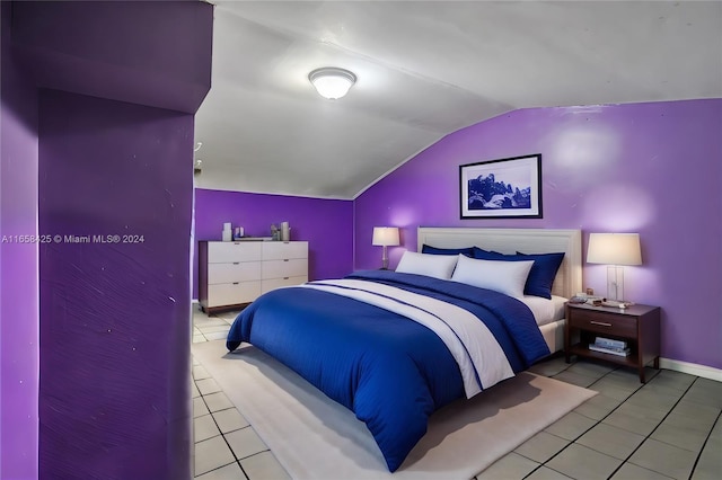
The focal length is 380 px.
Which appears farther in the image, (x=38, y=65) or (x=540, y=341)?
(x=540, y=341)

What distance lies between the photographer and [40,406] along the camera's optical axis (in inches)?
43.1

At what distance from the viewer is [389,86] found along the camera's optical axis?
302 cm

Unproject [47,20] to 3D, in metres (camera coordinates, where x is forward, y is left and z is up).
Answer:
(0.96, 0.80, 0.56)

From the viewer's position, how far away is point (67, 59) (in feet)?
3.26

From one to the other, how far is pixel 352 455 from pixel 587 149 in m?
3.15

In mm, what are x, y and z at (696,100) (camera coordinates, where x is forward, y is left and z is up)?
(2732, -2439, 1012)

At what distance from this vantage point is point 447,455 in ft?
5.86

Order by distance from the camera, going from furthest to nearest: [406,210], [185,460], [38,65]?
[406,210]
[185,460]
[38,65]

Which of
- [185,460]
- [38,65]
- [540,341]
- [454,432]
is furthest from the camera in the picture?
[540,341]

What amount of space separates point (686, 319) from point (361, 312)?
2.47 metres

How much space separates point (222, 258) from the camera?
4.45 m

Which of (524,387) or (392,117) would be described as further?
(392,117)

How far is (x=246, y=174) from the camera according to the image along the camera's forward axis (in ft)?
15.0

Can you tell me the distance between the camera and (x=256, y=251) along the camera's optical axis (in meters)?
4.71

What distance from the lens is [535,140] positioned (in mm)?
3699

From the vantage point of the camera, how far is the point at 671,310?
289 cm

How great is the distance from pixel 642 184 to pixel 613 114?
64 centimetres

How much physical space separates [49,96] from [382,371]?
1648 mm

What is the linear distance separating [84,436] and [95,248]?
577 mm

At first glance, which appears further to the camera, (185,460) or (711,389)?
(711,389)

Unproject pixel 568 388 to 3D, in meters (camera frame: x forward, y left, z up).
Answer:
(2.57, -1.41, -1.01)

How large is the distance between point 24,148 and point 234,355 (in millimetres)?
2476
